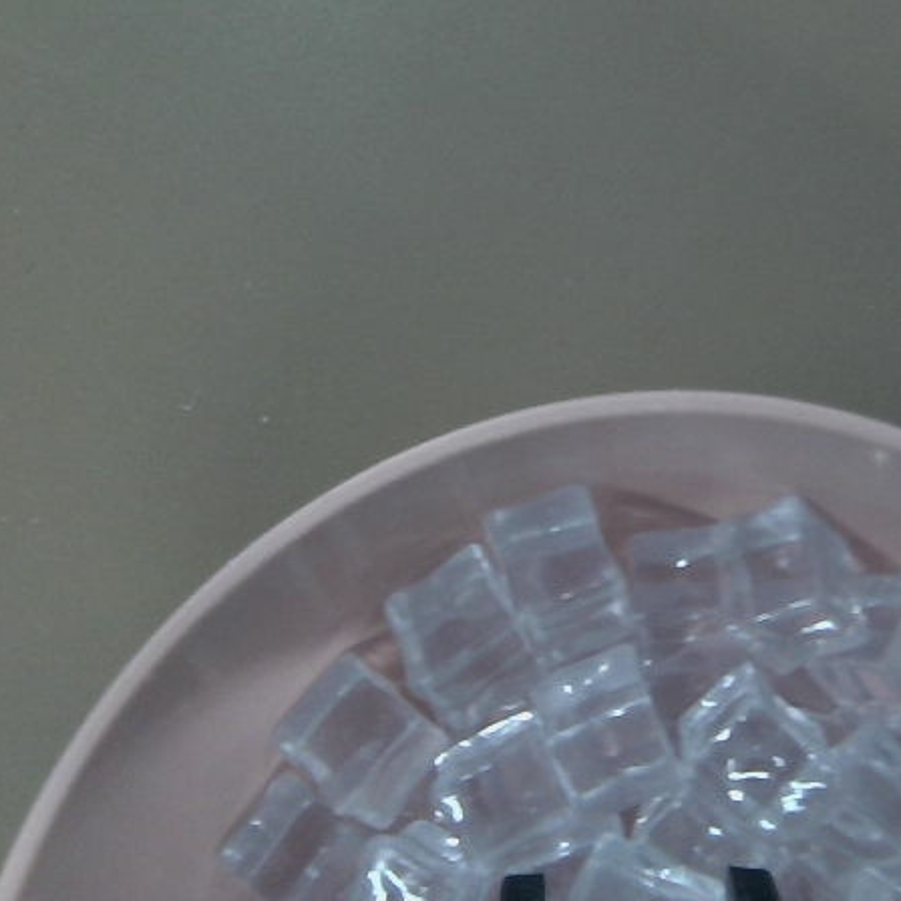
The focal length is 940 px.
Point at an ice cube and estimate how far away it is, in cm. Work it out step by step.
Pixel: (566, 584)
Edges: (533, 498), (591, 653)
Apparent span = √((591 - 533)² + (653 - 498)²) = 165 px
Real span ≈ 3.7 cm
Distance from the camera = focal length × real span / apparent span = 940 × 3.7 / 165 = 21.1 cm
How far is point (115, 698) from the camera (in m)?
0.22
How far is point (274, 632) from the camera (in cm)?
21.4
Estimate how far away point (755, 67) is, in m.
0.26
